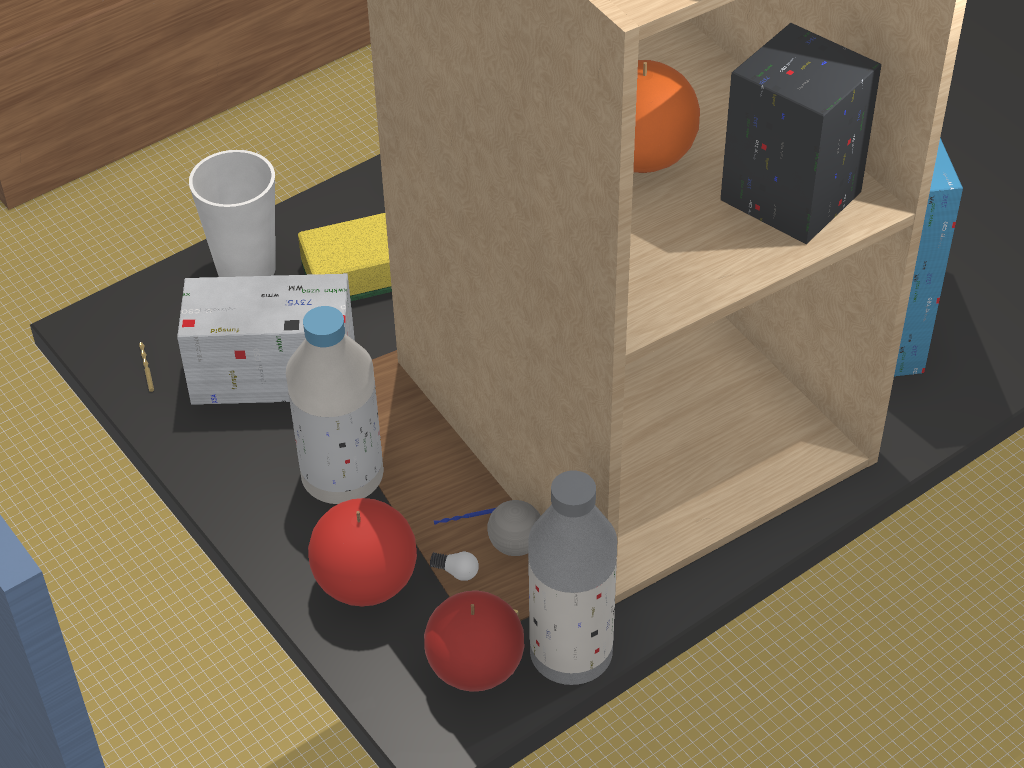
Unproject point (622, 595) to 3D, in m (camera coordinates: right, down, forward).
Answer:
(0.083, 0.159, 1.446)

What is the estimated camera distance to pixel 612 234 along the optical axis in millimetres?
1167

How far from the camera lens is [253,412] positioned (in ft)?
5.205

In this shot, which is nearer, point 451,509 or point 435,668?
point 435,668

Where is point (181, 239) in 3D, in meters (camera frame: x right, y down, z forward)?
(-0.494, -0.216, 2.878)

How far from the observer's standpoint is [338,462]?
58.26 inches

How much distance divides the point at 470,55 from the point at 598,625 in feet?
1.343

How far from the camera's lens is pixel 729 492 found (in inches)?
59.33

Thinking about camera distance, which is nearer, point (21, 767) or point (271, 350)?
point (21, 767)

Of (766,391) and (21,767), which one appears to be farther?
(766,391)

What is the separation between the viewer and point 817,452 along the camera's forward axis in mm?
1533

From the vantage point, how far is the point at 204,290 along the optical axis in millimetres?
1565

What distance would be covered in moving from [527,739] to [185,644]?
1.090m

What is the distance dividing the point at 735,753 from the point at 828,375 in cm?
86.0

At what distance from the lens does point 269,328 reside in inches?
60.41

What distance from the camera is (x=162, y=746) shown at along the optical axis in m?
2.284

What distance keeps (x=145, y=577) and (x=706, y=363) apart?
3.582 ft

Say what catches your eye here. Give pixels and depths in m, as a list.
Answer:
- box (798,131): 1.254 m
